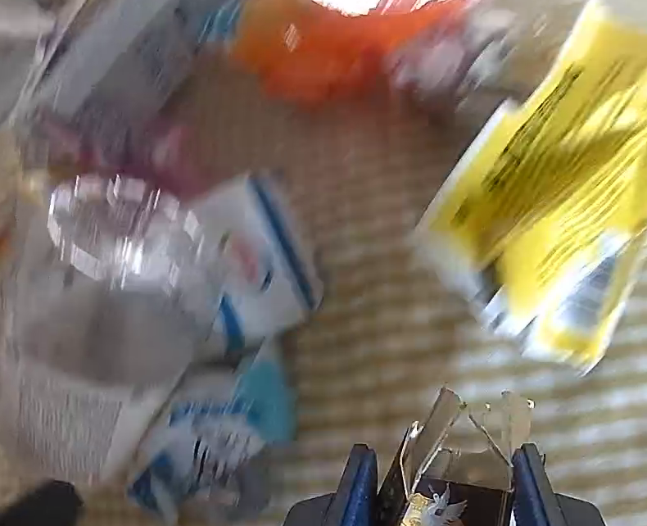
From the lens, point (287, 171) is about 10.1 inches away.
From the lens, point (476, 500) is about 3.9 inches away.
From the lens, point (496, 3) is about 10.0 inches away.
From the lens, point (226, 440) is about 6.5 inches away.
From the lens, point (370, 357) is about 7.6 inches away.
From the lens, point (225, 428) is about 6.5 inches away.
